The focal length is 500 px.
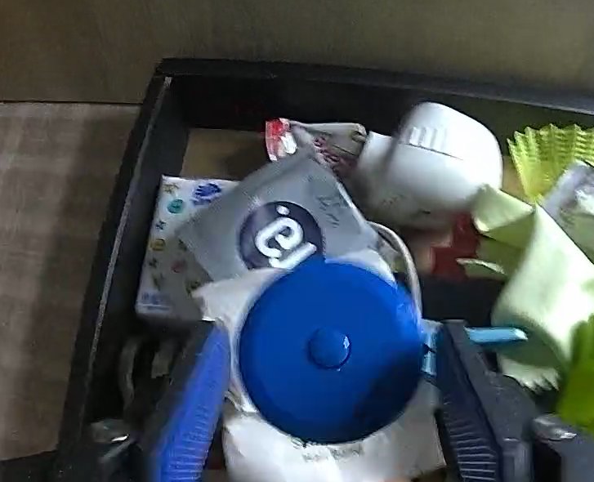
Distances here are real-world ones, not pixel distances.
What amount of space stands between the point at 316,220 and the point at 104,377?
112mm

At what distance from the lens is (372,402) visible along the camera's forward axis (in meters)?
0.118

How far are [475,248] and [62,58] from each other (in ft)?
0.806

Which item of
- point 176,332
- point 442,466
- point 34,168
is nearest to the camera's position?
point 442,466

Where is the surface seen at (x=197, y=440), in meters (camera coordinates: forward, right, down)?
(0.095, -0.020, 0.041)

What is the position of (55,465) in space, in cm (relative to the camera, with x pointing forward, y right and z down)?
(7.2, -4.1, 3.8)

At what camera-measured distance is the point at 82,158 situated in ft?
0.926

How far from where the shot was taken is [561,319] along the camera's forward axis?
15.8cm

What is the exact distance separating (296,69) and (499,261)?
0.136 meters

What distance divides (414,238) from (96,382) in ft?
0.508

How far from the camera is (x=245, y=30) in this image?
23.3 cm

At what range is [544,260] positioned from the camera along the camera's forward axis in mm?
167

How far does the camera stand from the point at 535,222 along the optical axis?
6.96 inches

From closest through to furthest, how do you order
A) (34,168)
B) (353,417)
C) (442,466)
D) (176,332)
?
1. (353,417)
2. (442,466)
3. (176,332)
4. (34,168)

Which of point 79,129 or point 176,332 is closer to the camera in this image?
point 176,332

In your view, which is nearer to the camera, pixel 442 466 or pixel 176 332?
pixel 442 466

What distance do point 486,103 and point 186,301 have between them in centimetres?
17.2

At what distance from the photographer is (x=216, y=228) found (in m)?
0.209

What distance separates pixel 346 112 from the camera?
249mm

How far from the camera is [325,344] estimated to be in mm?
122

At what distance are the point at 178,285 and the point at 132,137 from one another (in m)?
0.074

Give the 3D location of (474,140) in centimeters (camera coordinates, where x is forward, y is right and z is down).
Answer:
(21.3, 7.9, -4.4)
